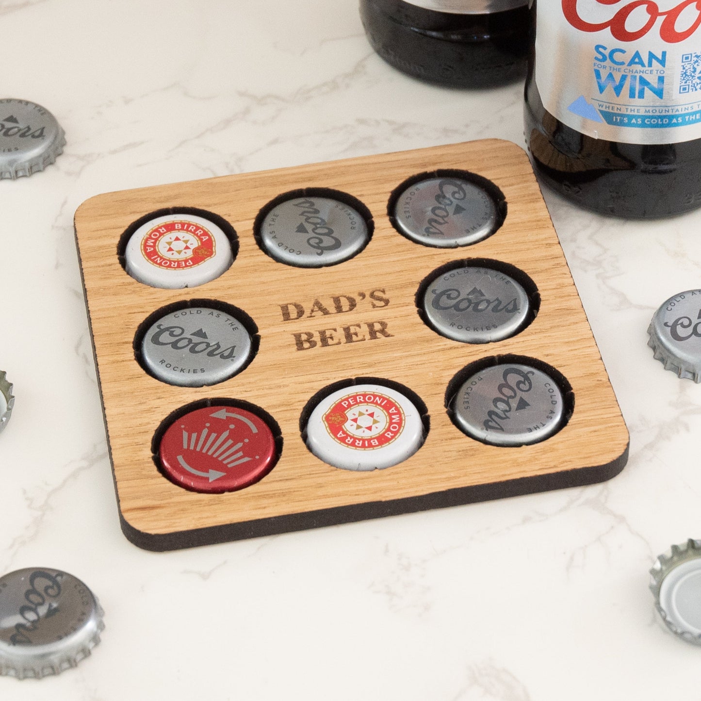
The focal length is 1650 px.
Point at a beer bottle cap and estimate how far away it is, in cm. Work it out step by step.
Pixel: (217, 449)
Endpoints: (158, 453), (275, 445)
Apparent span = √((275 - 158)² + (453 - 445)²) = 117 px
Actual span ≈ 2.8 cm
Depth = focal length · actual span / apparent span = 1650 · 2.8 / 117 = 39.5 cm
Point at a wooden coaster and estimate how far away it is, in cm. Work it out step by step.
Pixel: (340, 359)
Endpoints: (96, 363), (592, 342)
Apparent span = √((592 - 96)² + (363 - 342)²) = 496 px
Actual span ≈ 12.4 cm
Depth = focal length · actual span / apparent span = 1650 · 12.4 / 496 = 41.2 cm
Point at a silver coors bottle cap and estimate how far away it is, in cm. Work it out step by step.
Pixel: (510, 405)
Endpoints: (452, 405), (563, 405)
Apparent span = 563 - 452 = 111 px
Actual span ≈ 2.7 cm
Depth = focal length · actual span / apparent span = 1650 · 2.7 / 111 = 40.1 cm
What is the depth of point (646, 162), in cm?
42.6
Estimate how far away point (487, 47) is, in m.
0.472
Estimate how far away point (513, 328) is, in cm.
41.6
